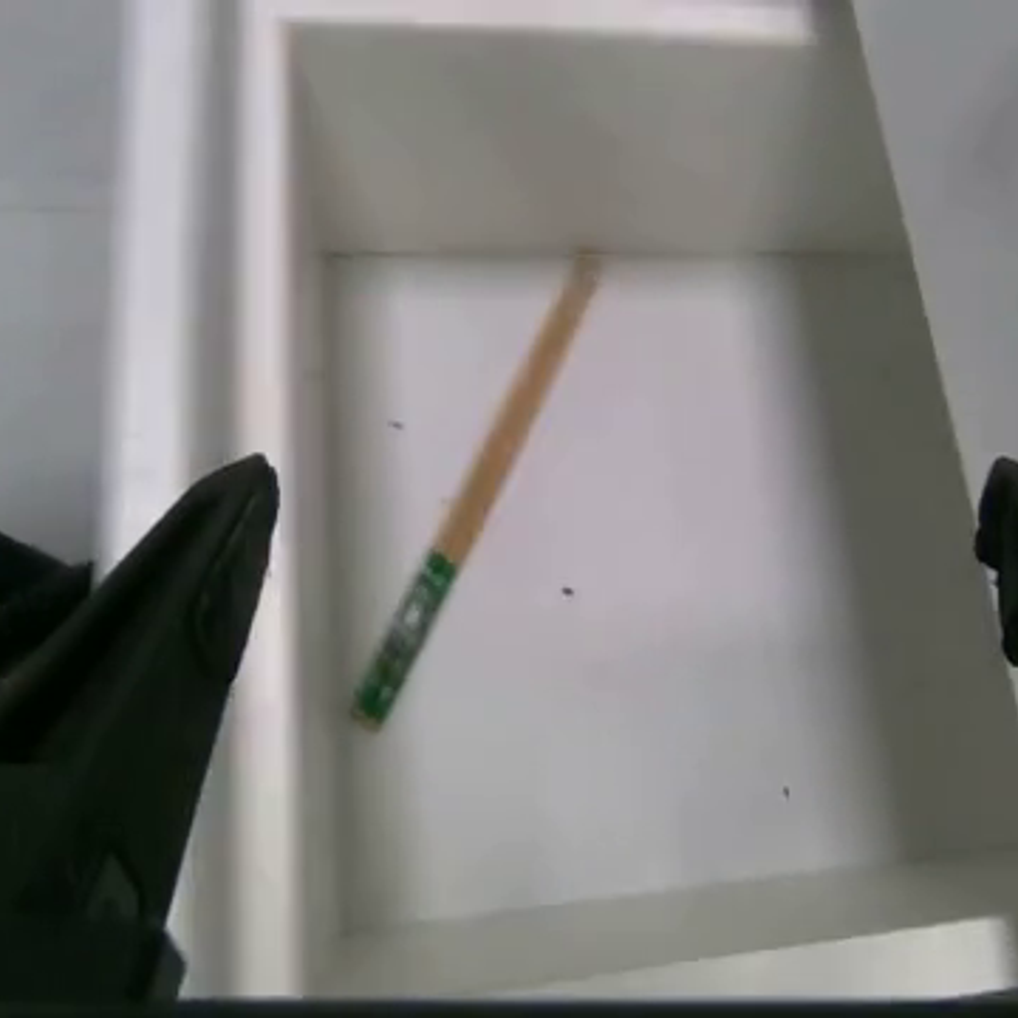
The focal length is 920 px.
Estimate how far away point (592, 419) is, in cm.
41.1
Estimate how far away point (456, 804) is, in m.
0.357
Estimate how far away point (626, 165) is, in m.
0.377
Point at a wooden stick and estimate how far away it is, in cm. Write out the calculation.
Pixel: (482, 482)
Edge pixels: (362, 723), (595, 261)
Size in pixels = sqrt((595 - 362)^2 + (723 - 261)^2) = 517 px
Actual size: about 23.3 cm
Depth = focal length * actual size / size in pixels = 920 * 23.3 / 517 = 41.5 cm
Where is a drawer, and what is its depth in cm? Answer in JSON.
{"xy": [682, 796], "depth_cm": 36.7}
